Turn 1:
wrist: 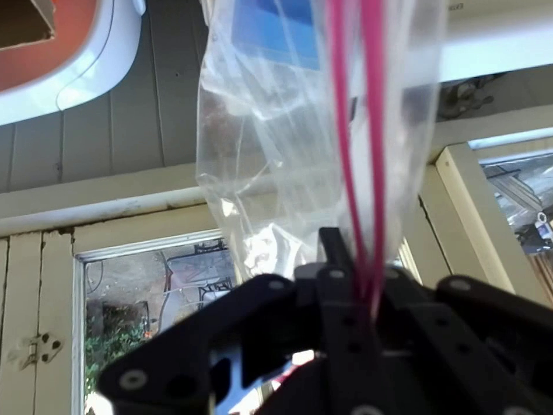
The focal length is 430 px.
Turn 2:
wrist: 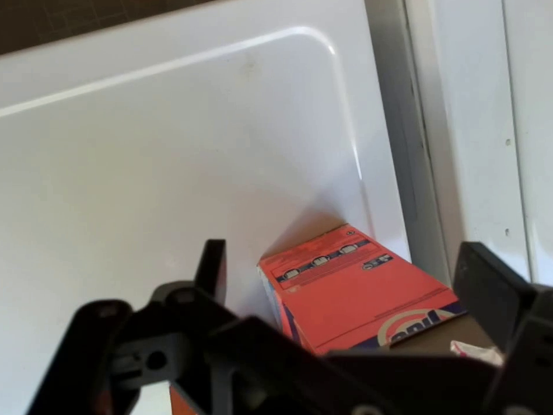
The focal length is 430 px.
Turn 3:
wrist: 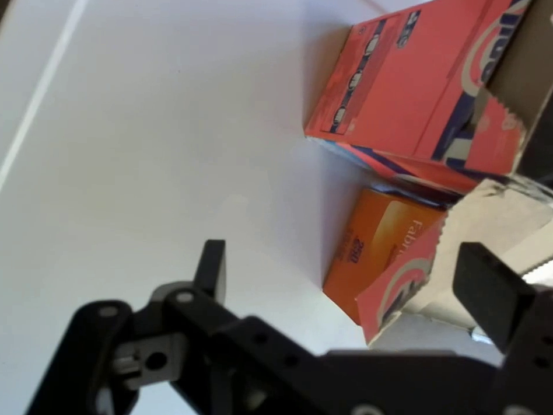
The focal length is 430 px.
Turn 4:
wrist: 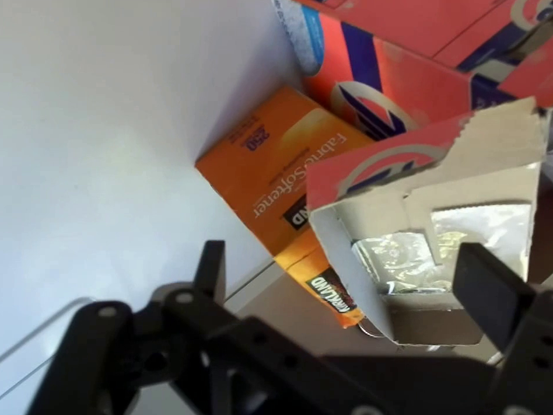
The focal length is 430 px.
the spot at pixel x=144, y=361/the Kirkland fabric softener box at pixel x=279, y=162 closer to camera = the spot at pixel x=144, y=361
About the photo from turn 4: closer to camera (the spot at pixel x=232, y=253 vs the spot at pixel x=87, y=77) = the spot at pixel x=87, y=77
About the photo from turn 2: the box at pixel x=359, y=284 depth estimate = 13 inches
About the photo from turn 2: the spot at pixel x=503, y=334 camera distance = 5 inches
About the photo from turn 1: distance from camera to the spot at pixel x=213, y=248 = 27 inches
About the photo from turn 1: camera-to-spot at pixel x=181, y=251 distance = 26 inches
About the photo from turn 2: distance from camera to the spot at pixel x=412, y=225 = 21 inches
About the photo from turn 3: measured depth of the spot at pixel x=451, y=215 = 7 inches
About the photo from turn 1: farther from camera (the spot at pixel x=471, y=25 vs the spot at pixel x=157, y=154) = the spot at pixel x=157, y=154
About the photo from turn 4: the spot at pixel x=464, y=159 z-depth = 7 inches
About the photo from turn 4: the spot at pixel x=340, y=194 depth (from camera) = 8 inches
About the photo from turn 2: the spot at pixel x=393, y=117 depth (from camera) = 19 inches
